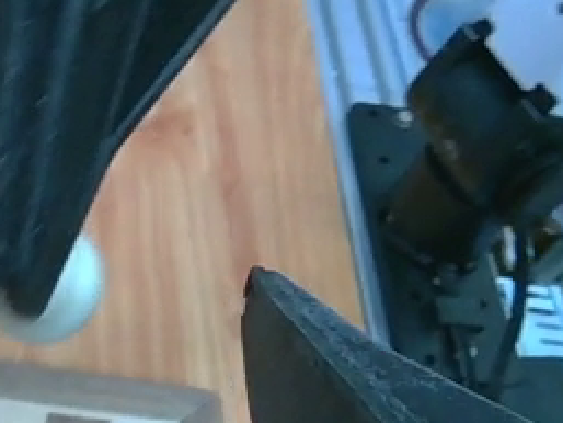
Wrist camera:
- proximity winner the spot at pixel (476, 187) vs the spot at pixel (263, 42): The spot at pixel (476, 187)
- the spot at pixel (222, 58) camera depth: 0.65 meters
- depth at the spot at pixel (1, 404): 0.42 meters
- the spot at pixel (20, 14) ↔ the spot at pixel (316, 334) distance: 0.05 meters
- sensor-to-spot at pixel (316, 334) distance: 0.12 meters
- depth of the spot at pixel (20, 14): 0.10 meters
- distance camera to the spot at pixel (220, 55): 0.65 meters
